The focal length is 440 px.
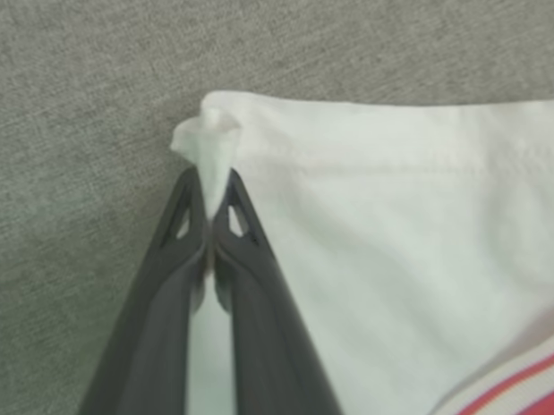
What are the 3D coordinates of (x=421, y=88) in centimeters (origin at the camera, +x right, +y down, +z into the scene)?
(3.9, -3.3, 12.5)

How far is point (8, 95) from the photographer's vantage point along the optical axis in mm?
94

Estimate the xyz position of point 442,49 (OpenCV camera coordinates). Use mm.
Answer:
(46, -44, 126)

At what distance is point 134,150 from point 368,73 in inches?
2.57

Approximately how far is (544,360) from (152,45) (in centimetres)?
13.5

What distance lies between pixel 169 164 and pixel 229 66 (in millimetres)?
30

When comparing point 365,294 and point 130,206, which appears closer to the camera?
point 130,206

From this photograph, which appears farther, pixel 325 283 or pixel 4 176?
pixel 325 283

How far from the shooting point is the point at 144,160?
4.11 inches

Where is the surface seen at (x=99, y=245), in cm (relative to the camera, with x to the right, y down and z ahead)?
(-4.3, 1.0, 10.3)

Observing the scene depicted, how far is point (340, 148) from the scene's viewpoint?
11.9 cm

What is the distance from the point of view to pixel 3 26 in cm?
9.3

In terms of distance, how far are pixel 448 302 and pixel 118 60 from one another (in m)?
0.107

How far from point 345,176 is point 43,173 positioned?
0.077 metres

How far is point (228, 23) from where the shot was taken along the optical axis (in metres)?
0.108

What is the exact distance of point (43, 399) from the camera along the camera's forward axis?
103 mm

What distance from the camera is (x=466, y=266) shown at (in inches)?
5.17

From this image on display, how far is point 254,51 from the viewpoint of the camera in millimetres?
111

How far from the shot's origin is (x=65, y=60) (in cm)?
9.7
